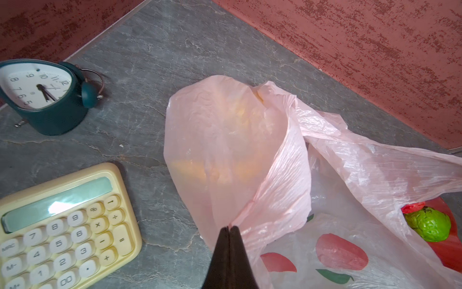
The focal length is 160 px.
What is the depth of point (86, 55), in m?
0.306
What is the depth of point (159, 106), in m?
0.314
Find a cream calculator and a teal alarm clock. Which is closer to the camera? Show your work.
Cream calculator: pixel (71, 236), depth ≈ 19.1 cm
Teal alarm clock: pixel (48, 91), depth ≈ 22.0 cm
Depths: 19.1 < 22.0
Closer to the camera: cream calculator
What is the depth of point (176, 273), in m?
0.228
